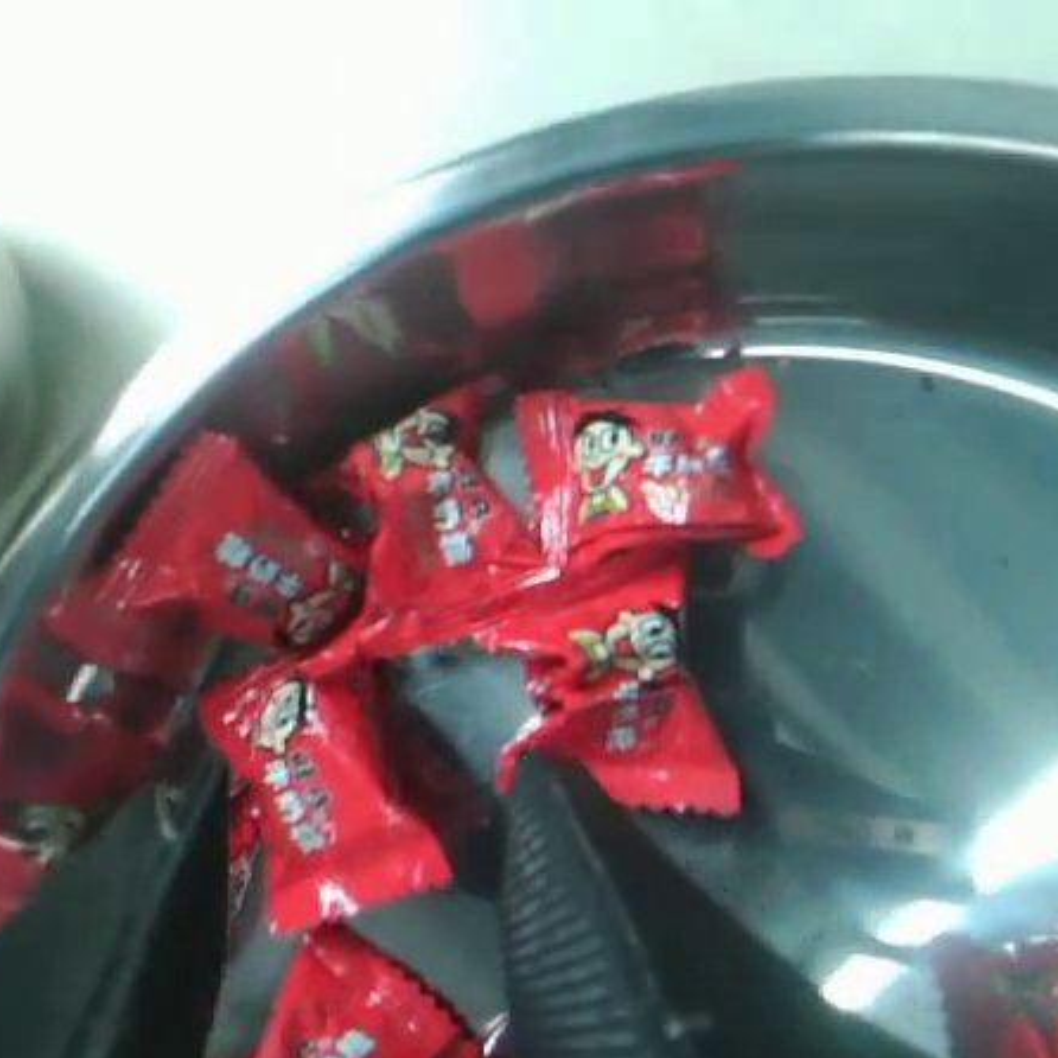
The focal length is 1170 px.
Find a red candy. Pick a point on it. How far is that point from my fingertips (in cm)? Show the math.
Where the fingertips would meet: at (374, 826), depth: about 12.0 cm
Red candy: at (347, 848), depth: about 16.2 cm
Ahead = object depth - fingertip depth = 16.2 - 12.0 = 4.2 cm
Right of the fingertips: about -0.4 cm
Down from the fingertips: about 1.4 cm
Total distance = sqrt(ahead^2 + right^2 + down^2) = sqrt(4.2^2 + (-0.4)^2 + 1.4^2) = 4.4 cm
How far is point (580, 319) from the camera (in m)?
0.16
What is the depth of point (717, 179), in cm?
13.8
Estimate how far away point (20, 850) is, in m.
0.17
